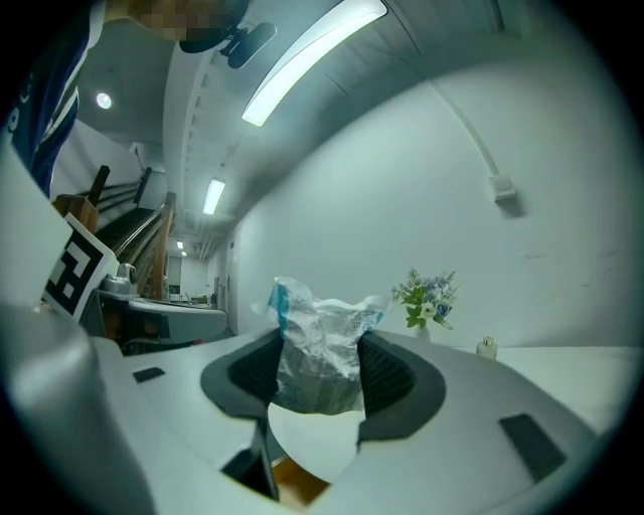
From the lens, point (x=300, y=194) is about 4.2ft away.
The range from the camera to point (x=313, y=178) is 3.8ft.
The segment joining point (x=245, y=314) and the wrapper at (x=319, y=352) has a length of 7.9ft.
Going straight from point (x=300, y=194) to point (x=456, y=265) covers 4.0ft.
